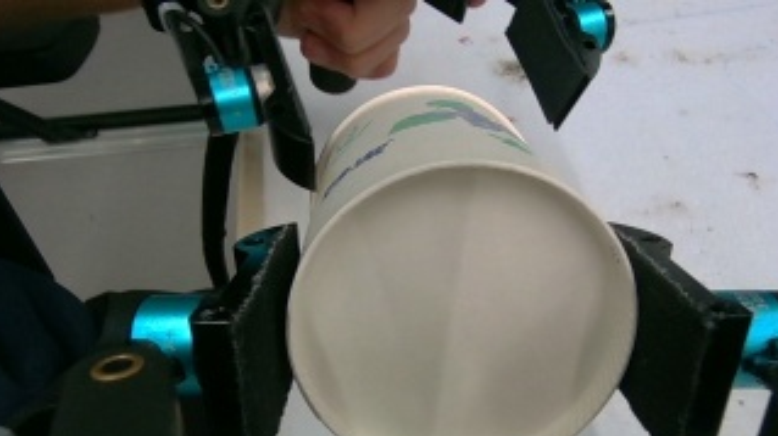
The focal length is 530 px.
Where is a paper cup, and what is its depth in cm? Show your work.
Pixel: (459, 315)
Opposite edges: (315, 412), (561, 183)
Span in pixels = √((561 − 315)² + (412 − 183)²) = 336 px
Physical span ≈ 5.4 cm
Distance from the camera = focal length × physical span ÷ span in pixels = 530 × 5.4 ÷ 336 = 8.5 cm
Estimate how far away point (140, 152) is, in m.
1.311
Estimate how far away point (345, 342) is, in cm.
8.5
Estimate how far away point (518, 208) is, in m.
0.077
